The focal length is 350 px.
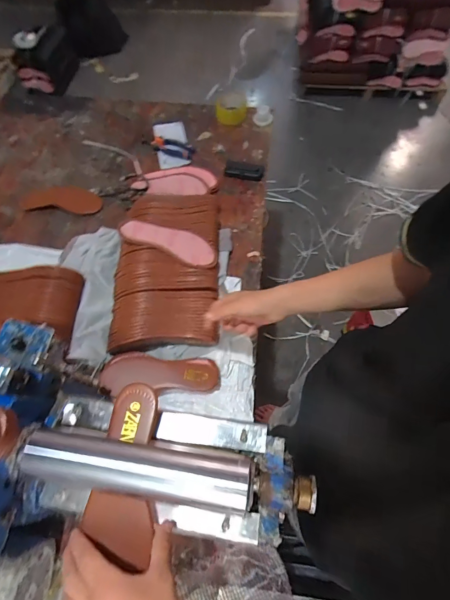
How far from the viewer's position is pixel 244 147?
40.55 inches

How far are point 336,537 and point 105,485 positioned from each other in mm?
255

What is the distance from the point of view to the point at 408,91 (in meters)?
2.266

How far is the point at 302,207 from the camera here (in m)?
1.923

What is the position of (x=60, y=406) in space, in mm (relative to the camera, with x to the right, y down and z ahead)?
(-225, 145, 476)

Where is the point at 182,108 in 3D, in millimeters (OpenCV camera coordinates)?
(-143, -636, 1120)

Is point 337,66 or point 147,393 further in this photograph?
point 337,66

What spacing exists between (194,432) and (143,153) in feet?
2.827

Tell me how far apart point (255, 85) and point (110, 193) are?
6.918 feet

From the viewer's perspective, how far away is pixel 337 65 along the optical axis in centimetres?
220.8

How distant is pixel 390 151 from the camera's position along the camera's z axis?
2.154 meters

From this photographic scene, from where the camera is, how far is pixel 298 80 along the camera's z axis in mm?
2314

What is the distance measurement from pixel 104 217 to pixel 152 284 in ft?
1.098

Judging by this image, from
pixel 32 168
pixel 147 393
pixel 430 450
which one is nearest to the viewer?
pixel 430 450

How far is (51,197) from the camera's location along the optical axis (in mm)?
912

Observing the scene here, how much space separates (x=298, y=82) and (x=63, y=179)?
200.4 cm

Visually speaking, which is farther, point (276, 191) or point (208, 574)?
point (276, 191)

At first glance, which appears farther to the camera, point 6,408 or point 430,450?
point 6,408

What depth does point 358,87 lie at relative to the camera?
234.8cm

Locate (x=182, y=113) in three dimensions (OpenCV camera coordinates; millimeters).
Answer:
(-141, -617, 1120)

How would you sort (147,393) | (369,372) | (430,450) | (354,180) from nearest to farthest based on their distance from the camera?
(430,450) → (369,372) → (147,393) → (354,180)

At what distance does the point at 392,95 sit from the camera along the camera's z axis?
2295 millimetres

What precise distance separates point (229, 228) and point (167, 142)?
37.8 cm
